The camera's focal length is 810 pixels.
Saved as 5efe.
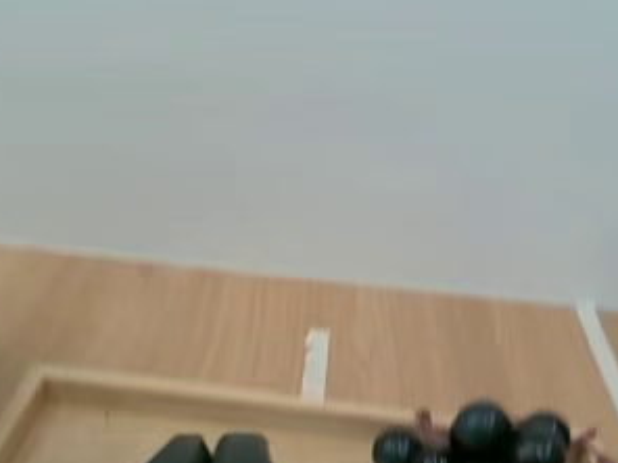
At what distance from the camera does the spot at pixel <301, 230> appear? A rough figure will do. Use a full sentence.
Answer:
From the look of it, the spot at pixel <301, 230> is 500 mm from the camera.
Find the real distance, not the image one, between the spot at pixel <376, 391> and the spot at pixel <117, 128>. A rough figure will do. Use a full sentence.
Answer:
The distance of the spot at pixel <376, 391> from the spot at pixel <117, 128> is about 215 mm.
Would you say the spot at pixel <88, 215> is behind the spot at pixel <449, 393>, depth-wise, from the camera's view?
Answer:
yes
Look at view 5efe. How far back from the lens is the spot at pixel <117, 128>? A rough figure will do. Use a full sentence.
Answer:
The depth at the spot at pixel <117, 128> is 478 mm.
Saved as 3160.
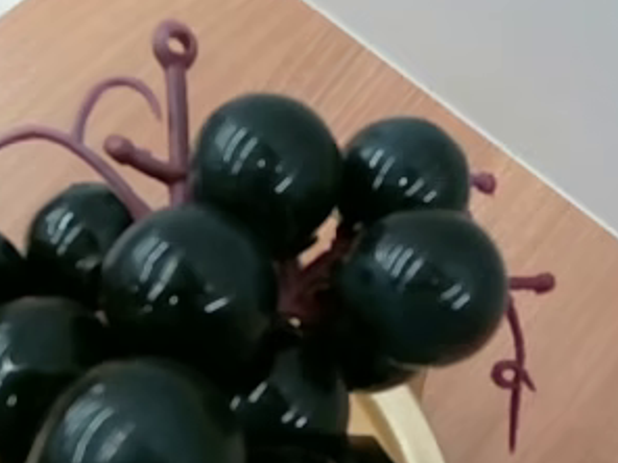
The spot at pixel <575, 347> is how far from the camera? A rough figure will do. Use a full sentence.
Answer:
Looking through the camera, the spot at pixel <575, 347> is about 294 mm away.
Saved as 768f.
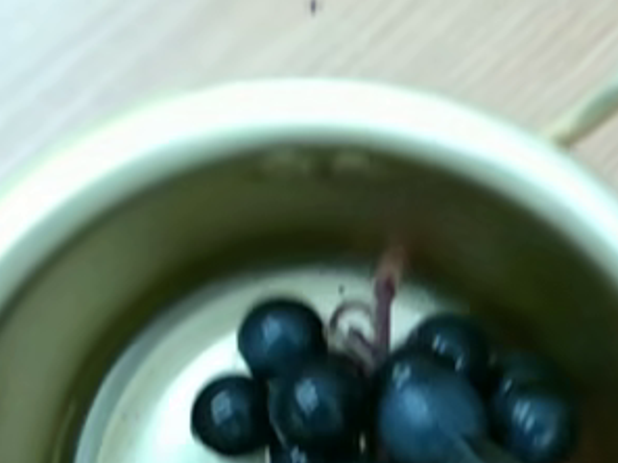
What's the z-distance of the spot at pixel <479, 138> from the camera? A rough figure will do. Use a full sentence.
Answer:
The z-distance from the camera to the spot at pixel <479, 138> is 151 mm.
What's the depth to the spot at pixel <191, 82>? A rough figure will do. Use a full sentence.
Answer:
Seen from the camera, the spot at pixel <191, 82> lies at a depth of 232 mm.
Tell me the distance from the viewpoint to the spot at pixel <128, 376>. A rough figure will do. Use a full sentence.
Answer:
The distance between the lens and the spot at pixel <128, 376> is 208 mm.
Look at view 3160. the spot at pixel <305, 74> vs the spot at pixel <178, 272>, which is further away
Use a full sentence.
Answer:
Of the pair the spot at pixel <305, 74> and the spot at pixel <178, 272>, the one farther out is the spot at pixel <305, 74>.
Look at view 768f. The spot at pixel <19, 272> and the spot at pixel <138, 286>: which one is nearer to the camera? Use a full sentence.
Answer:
Comparing the spot at pixel <19, 272> and the spot at pixel <138, 286>, the smaller distance from the camera belongs to the spot at pixel <19, 272>.
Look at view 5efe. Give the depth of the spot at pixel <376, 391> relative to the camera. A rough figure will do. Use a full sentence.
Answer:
Along the camera's viewing axis, the spot at pixel <376, 391> is 415 mm out.
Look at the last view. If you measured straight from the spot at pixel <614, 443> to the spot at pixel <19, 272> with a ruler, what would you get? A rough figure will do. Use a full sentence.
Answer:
The 3D distance between the spot at pixel <614, 443> and the spot at pixel <19, 272> comes to 125 mm.
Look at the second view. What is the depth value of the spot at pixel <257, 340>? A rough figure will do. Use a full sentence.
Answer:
Measured from the camera, the spot at pixel <257, 340> is 95 mm away.
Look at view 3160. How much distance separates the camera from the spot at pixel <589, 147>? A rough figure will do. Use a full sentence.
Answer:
The range from the camera to the spot at pixel <589, 147> is 306 mm.
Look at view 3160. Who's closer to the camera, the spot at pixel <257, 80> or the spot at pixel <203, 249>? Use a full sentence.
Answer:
Between the spot at pixel <257, 80> and the spot at pixel <203, 249>, the lens is nearest to the spot at pixel <203, 249>.
